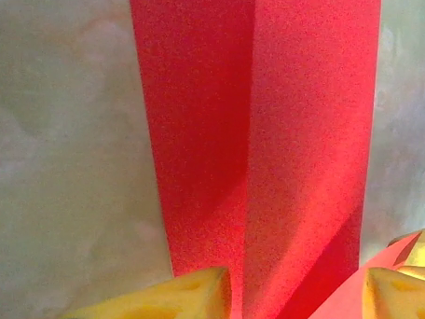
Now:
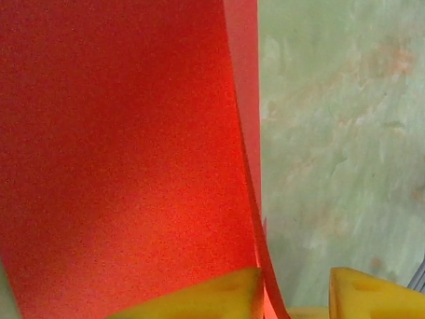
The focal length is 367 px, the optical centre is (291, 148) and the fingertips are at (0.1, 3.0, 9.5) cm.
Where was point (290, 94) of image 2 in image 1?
[397, 86]
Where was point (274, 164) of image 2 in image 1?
[377, 154]
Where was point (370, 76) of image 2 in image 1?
out of view
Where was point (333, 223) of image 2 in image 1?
[418, 223]
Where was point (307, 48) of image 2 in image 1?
[415, 42]
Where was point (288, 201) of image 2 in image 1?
[384, 194]
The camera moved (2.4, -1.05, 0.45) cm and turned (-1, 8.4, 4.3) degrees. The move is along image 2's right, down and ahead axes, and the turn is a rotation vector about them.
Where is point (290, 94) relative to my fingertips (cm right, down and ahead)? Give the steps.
Match in image 1: (397, 86)
Lens distortion: small
With the camera's turn undone = (397, 86) rotated by (1, -8.4, -4.3) degrees = (336, 76)
Shift in x = 336 - 290 = 46 px
Pixels from centre = 336 - 291 = 45 px
Depth = (focal length * move right - pixels from centre * move ahead) / shift = (367 * 2.4 - 45 * 0.45) / 46 = (880.8 - 20.25) / 46 = 860.55 / 46 = 18.7 cm
Right of the camera = (x - centre x) * depth / focal length = (290 - 291) * 18.7 / 367 = -0.1 cm
Down from the camera = (y - centre y) * depth / focal length = (94 - 148) * 18.7 / 367 = -2.8 cm
Offset = (right, down, depth) - fingertips = (-0.1, -2.8, 18.7) - (0.1, 3.0, 9.5) = (-0.2, -5.8, 9.2) cm
Is that point where the fingertips would close? no
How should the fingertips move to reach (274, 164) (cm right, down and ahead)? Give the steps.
Match in image 1: (377, 154)
Lens distortion: small
With the camera's turn undone = (377, 154) rotated by (1, -8.4, -4.3) degrees = (322, 143)
Shift in x = 322 - 274 = 48 px
Pixels from centre = 322 - 291 = 31 px
Depth = (focal length * move right - pixels from centre * move ahead) / shift = (367 * 2.4 - 31 * 0.45) / 48 = (880.8 - 13.95) / 48 = 866.85 / 48 = 18.1 cm
Right of the camera = (x - centre x) * depth / focal length = (274 - 291) * 18.1 / 367 = -0.8 cm
Down from the camera = (y - centre y) * depth / focal length = (164 - 148) * 18.1 / 367 = 0.8 cm
Offset = (right, down, depth) - fingertips = (-0.8, 0.8, 18.1) - (0.1, 3.0, 9.5) = (-0.9, -2.2, 8.6) cm
Is that point where the fingertips would close? no
